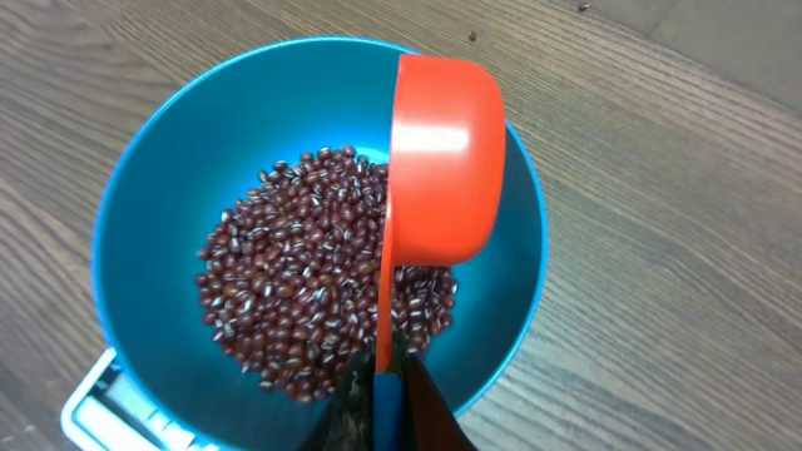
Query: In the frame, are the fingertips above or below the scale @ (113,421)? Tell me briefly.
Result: In the frame, the fingertips are above the scale @ (113,421).
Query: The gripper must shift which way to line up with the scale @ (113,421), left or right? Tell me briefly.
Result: Easy: left.
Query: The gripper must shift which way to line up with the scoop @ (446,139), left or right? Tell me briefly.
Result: Easy: right.
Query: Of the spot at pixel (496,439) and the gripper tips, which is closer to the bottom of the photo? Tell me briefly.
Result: The spot at pixel (496,439) is nearer the bottom of the photo than the gripper tips.
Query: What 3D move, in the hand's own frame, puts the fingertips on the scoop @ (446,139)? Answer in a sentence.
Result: Go 0.5 inches right, 1.9 inches up and 1.0 inches forward.
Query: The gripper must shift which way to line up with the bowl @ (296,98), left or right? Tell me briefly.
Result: Easy: left.
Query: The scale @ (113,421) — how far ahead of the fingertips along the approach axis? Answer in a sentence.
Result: It's 2.7 inches.
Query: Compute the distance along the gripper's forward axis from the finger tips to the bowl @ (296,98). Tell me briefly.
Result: Around 5.3 inches to go.
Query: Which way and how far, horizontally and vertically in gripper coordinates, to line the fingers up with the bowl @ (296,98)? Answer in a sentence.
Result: To line the gripper up with the bowl @ (296,98) in its own frame, it should move 2.0 inches left and 1.8 inches up.
